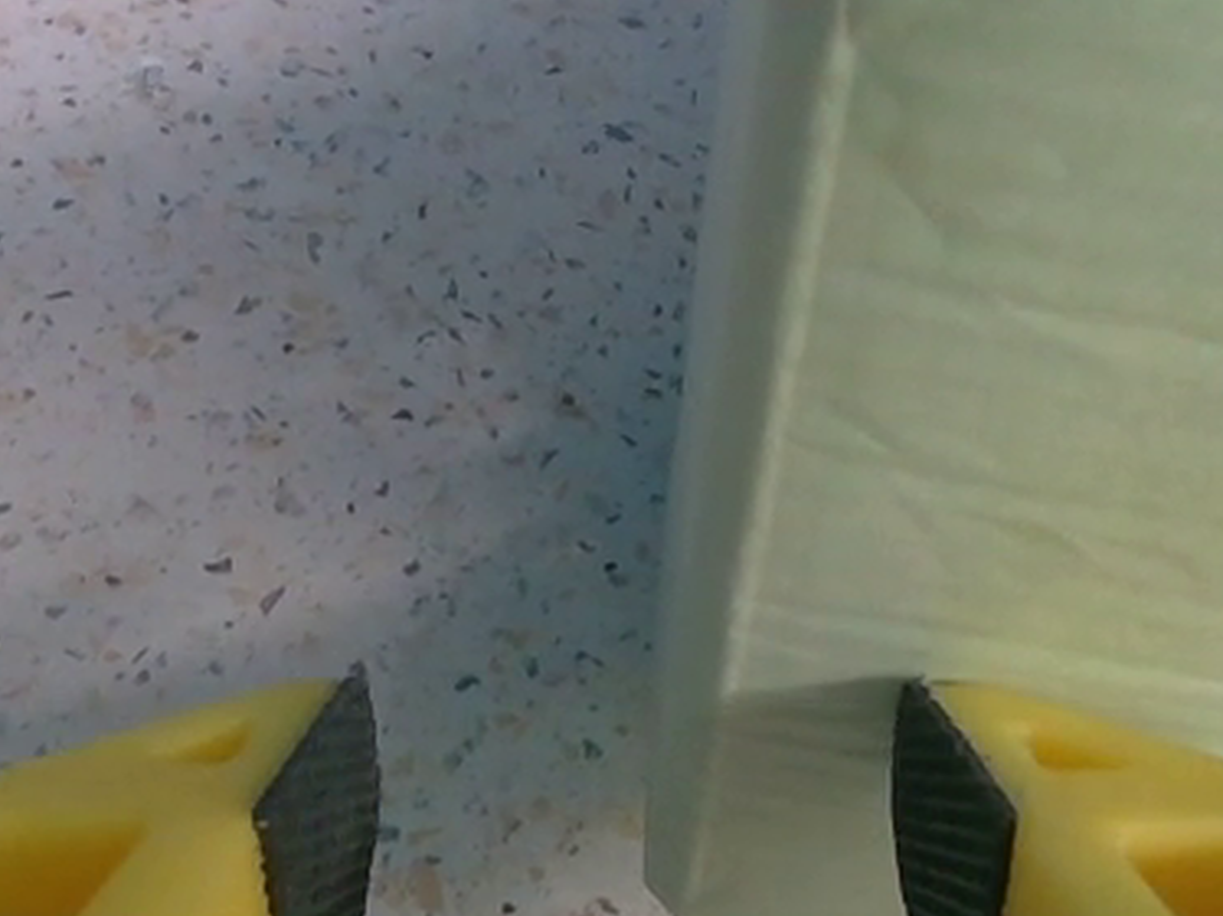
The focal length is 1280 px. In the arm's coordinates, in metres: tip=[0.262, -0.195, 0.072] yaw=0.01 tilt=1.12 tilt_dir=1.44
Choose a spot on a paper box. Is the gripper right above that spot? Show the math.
Paper box: at (1182, 211)
Spot straight below the gripper: (485, 903)
Gap right in the picture ~ 0.015 m
Gap up in the picture ~ 0.014 m
Picture right, in the arm's axes = (cos(yaw), sin(yaw)) = (cos(0.01), sin(0.01)) = (1.000, 0.010)
Picture up, in the arm's axes = (-sin(yaw), cos(yaw)) = (-0.010, 1.000)
Move = gap right * picture right + gap up * picture up = 0.015 * (1.000, 0.010) + 0.014 * (-0.010, 1.000) = (0.015, 0.014) m
Target = tip + move = (0.262, -0.195) + (0.015, 0.014) = (0.277, -0.181) m
Distance to move = sqrt(0.015**2 + 0.014**2) = 0.021 m
Lined up (within 0.02 m)? 0.021 >= 0.02, so no
